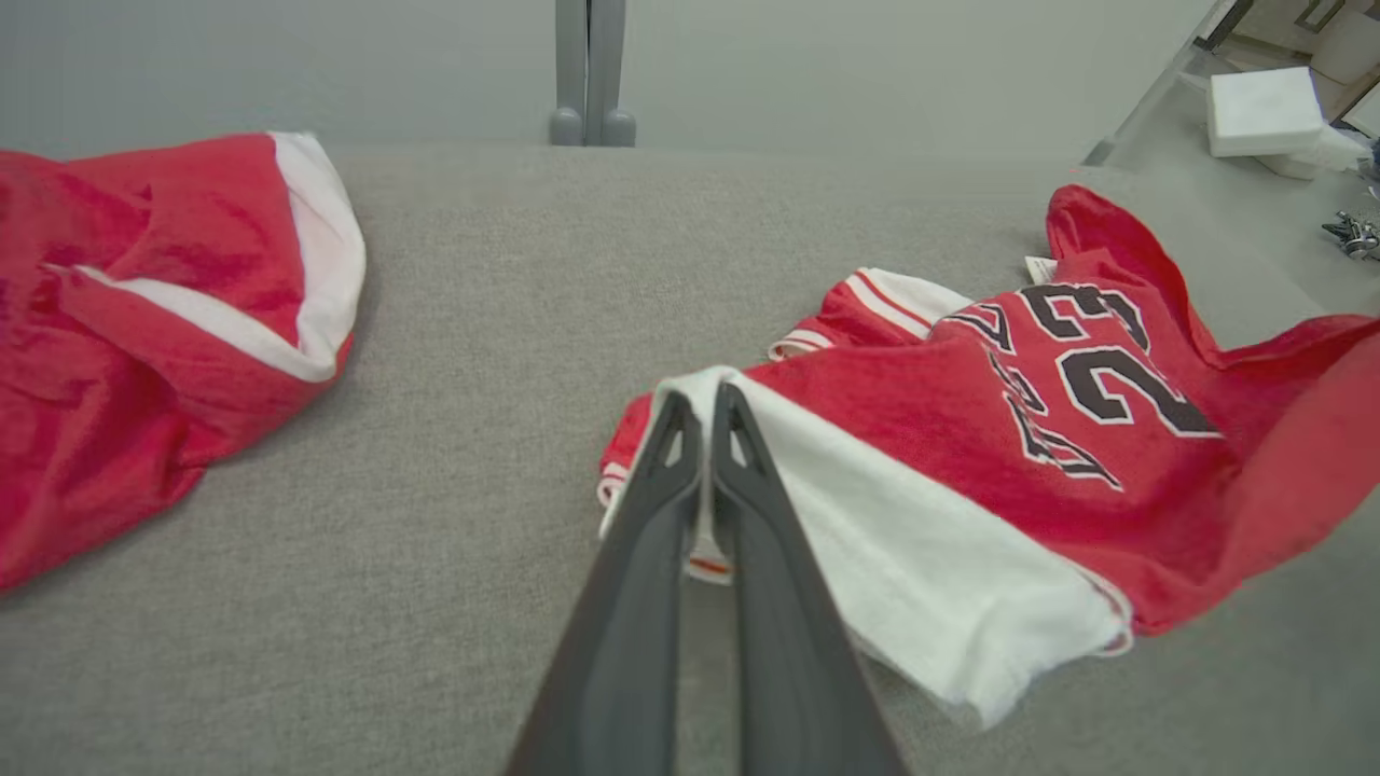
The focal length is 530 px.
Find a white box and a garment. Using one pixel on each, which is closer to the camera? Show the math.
White box: pixel (1263, 104), depth ≈ 161.1 cm
Garment: pixel (1057, 467), depth ≈ 19.7 cm
Compare the depths: 19.7 < 161.1
Closer: garment
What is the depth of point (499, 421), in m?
0.207
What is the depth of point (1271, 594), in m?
0.232
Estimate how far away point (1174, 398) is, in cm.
24.0
